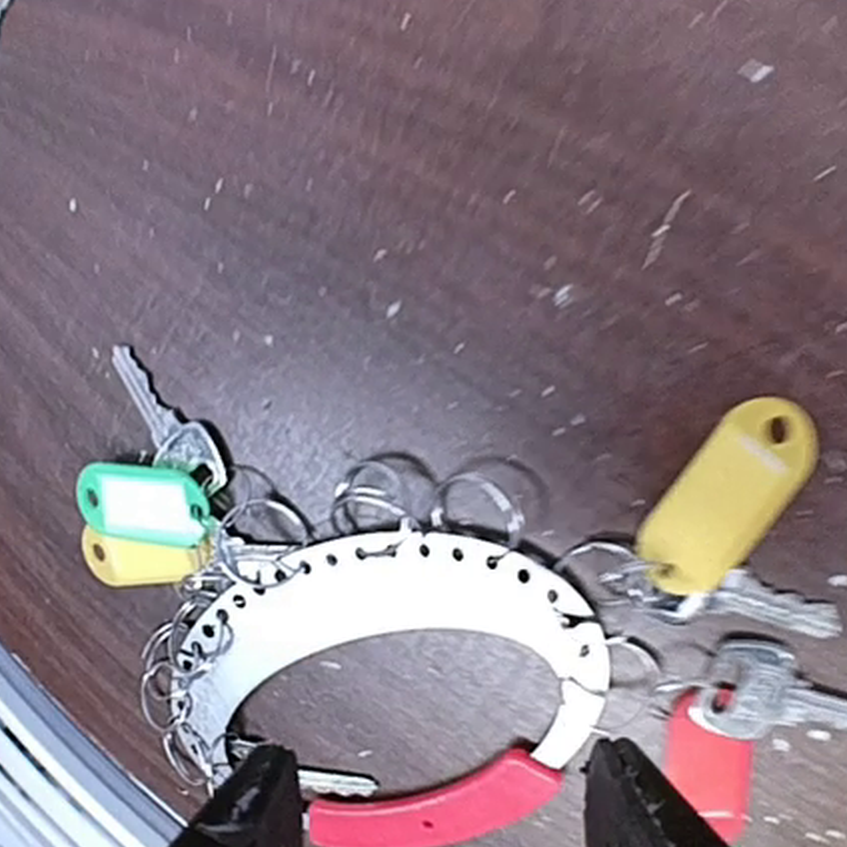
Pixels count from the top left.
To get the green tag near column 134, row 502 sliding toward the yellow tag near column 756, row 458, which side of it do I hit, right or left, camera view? left
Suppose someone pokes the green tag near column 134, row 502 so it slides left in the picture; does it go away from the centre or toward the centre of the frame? away from the centre
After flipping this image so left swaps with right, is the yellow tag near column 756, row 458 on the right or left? left
